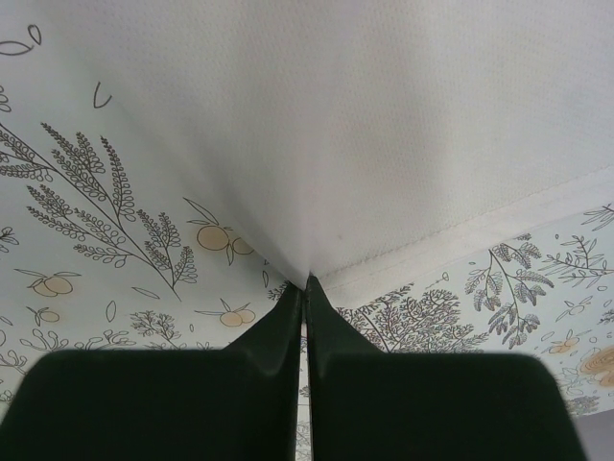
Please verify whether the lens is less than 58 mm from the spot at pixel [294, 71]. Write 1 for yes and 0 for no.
0
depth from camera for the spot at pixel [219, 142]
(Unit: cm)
10.5 cm
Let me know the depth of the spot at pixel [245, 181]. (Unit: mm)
115 mm
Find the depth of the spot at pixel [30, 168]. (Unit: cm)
10.3 cm
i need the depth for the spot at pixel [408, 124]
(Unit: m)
0.110 m
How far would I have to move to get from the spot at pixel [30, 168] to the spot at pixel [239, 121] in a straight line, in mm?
59 mm
